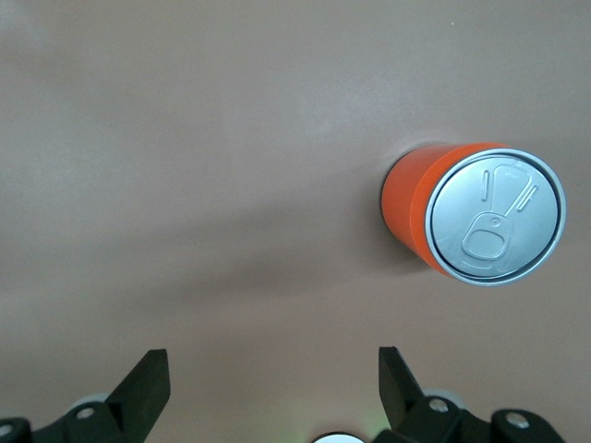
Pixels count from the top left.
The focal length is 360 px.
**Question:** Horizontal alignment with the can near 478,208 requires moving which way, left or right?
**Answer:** Right

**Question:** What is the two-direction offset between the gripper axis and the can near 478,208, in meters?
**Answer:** Right by 0.224 m, up by 0.048 m

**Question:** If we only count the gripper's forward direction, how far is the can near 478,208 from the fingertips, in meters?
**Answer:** 0.256 m

